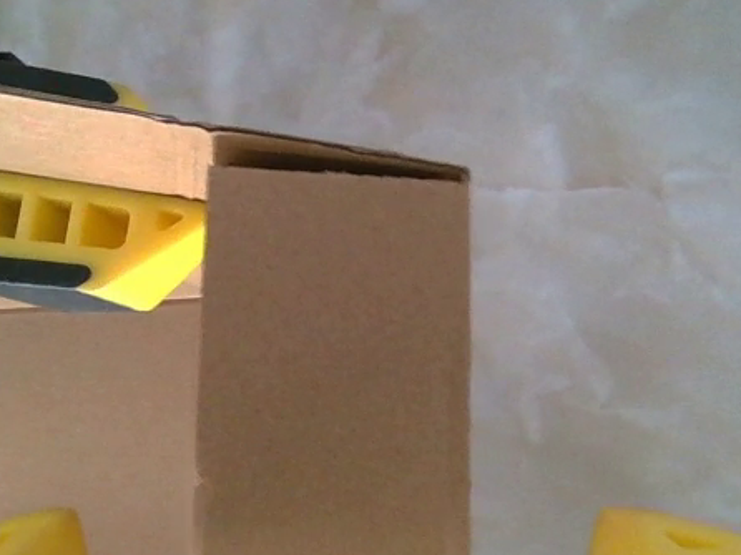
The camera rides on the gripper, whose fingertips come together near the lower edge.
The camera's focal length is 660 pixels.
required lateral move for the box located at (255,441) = left
